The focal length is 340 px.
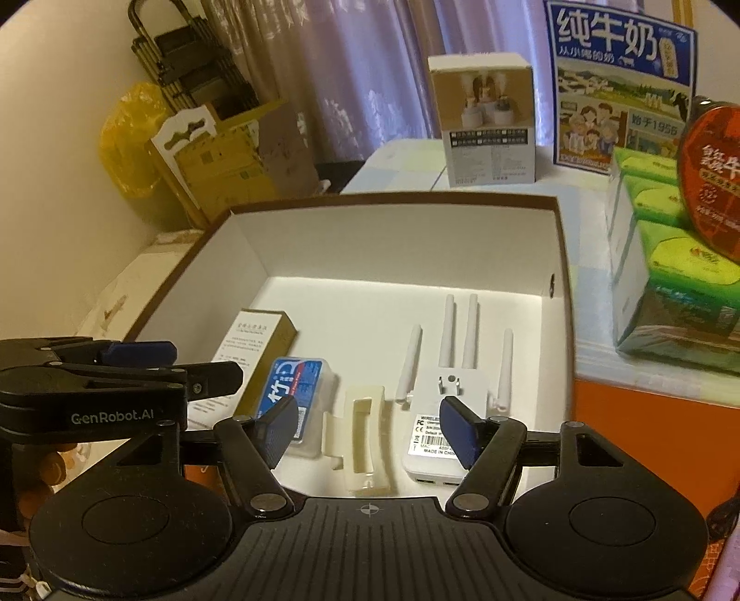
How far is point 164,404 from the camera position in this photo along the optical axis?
113 millimetres

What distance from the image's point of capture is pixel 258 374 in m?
0.311

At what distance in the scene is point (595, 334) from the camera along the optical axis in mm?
279

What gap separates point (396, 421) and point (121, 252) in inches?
61.45

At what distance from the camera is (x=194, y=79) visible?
48.48 inches

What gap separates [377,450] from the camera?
0.247 m

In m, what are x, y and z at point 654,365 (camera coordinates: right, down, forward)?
(0.264, 0.042, 0.237)

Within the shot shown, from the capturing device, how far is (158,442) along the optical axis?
0.074 m

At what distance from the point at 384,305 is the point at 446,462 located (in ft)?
0.622

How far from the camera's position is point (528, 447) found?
0.082 meters

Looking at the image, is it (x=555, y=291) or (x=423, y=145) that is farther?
(x=423, y=145)

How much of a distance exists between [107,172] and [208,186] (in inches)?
22.30

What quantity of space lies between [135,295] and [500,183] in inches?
51.05

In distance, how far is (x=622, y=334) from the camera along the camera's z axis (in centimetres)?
24.8

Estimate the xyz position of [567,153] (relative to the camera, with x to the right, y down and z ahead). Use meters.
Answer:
(0.314, -0.264, 0.438)

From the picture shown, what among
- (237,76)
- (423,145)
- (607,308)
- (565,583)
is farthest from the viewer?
(237,76)

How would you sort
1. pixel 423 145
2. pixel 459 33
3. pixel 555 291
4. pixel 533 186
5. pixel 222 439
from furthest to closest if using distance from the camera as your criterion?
pixel 459 33 → pixel 423 145 → pixel 533 186 → pixel 555 291 → pixel 222 439

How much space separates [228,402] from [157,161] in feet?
4.018

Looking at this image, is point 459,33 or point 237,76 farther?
point 237,76

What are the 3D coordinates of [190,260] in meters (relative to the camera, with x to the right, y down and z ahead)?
(-0.187, -0.062, 0.326)

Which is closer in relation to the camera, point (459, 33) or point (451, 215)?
point (451, 215)

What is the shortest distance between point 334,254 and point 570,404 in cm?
28.9

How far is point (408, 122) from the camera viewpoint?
140.1cm
